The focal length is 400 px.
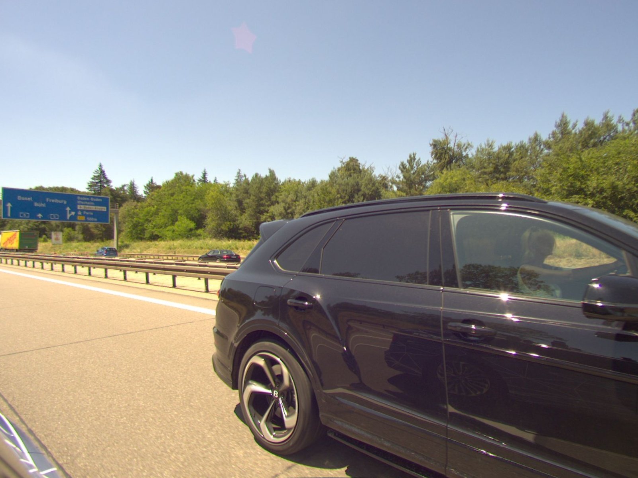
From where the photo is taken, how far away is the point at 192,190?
7641cm

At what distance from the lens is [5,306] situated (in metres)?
9.54

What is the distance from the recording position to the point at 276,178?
69.4 meters

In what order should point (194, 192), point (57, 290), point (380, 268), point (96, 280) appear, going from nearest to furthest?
1. point (380, 268)
2. point (57, 290)
3. point (96, 280)
4. point (194, 192)

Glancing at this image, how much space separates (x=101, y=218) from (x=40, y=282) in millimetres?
59635

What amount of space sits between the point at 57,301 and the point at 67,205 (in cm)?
6460

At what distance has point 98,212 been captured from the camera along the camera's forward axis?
6826 cm

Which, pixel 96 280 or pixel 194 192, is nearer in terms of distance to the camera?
pixel 96 280

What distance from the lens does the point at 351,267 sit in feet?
11.0

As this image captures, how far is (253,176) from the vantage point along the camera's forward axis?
78.9 m

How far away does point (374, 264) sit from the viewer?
3601mm

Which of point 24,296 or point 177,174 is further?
point 177,174

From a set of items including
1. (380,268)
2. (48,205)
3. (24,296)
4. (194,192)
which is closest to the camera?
(380,268)

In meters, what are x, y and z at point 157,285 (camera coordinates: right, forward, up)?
(-5.46, 13.76, -1.54)

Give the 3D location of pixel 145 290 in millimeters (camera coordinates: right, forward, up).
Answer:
(-5223, 12219, -1521)

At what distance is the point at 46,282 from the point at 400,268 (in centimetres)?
1636

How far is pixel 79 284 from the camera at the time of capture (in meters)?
14.3

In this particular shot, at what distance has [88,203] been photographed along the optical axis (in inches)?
2642

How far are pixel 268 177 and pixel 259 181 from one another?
726 cm

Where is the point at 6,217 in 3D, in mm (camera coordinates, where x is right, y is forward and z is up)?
(-45148, 59269, 3038)

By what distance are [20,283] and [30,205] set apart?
187 ft

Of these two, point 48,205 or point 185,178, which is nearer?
point 48,205

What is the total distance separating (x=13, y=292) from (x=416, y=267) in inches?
526
